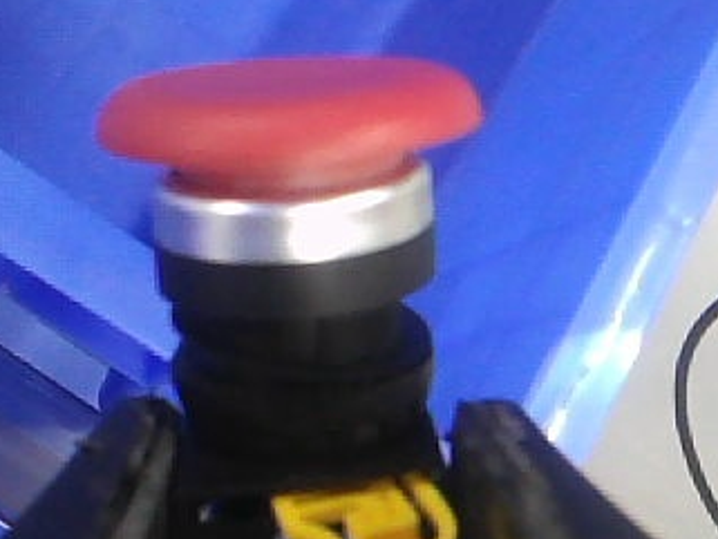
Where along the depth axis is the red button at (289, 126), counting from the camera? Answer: Its depth is about 4.1 inches.
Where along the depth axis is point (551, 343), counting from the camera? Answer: Its depth is about 8.9 inches.
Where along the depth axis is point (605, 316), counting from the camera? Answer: Its depth is about 9.0 inches.
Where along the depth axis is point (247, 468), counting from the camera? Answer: Its depth is about 4.6 inches.
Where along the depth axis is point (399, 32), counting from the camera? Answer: Its depth is about 16.4 inches.
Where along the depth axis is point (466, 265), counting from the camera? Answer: Its depth is about 12.7 inches.
